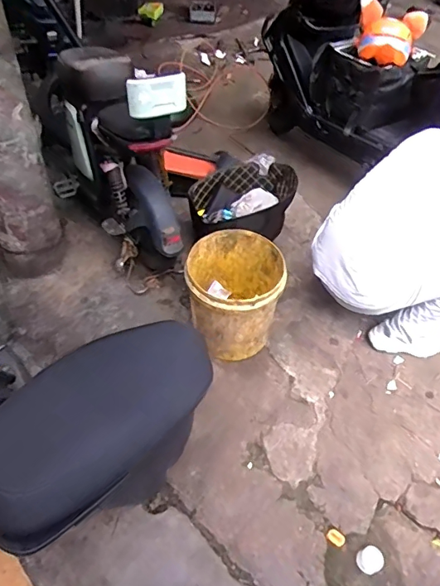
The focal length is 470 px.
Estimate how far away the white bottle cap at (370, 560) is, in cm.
128.2
